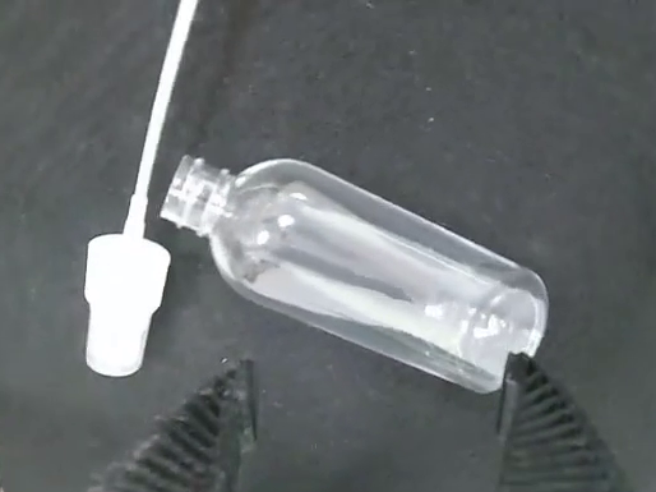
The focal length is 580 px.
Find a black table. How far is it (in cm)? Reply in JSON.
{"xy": [613, 128], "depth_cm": 18.7}
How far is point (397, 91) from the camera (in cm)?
17.4
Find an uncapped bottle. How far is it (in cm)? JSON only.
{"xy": [364, 271], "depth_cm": 19.3}
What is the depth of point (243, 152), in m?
0.175
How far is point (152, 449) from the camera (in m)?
0.099
